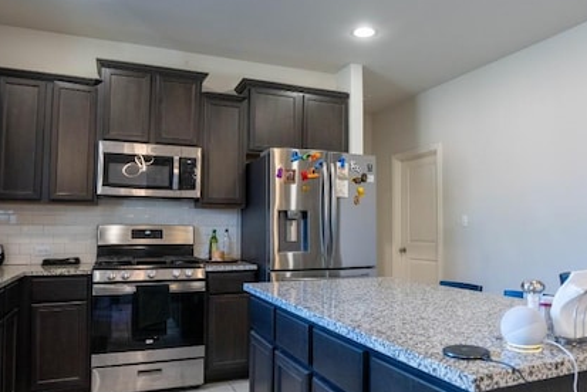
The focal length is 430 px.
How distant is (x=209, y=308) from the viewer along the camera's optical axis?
10.7 ft

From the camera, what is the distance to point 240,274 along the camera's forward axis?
3.37 m

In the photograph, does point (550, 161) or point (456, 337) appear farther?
point (550, 161)

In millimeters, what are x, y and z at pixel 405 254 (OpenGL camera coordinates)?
(1381, -742, -5307)

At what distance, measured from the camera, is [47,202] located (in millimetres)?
3255

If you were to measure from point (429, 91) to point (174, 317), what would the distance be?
3.73 m

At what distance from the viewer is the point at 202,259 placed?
3.79 m

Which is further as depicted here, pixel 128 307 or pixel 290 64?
pixel 290 64

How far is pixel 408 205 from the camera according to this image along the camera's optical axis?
5.32 m

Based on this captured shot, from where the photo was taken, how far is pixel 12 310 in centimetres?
258

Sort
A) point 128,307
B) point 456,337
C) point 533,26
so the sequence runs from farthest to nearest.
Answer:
point 533,26 > point 128,307 > point 456,337

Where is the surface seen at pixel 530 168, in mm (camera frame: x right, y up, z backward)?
(2046, 227, -3800)

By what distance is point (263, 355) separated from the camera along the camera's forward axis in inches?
77.4

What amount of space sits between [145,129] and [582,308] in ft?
10.3

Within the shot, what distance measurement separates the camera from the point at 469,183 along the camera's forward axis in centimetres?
440

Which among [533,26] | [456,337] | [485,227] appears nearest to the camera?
[456,337]

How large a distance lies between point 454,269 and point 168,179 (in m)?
3.04

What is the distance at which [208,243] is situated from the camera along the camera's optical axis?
391cm

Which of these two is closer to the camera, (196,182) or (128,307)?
(128,307)

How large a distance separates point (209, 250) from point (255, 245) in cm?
53

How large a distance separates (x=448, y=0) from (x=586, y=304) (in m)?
2.69

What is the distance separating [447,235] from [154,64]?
3381 millimetres

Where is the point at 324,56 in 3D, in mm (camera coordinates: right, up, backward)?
(283, 1289, -4114)
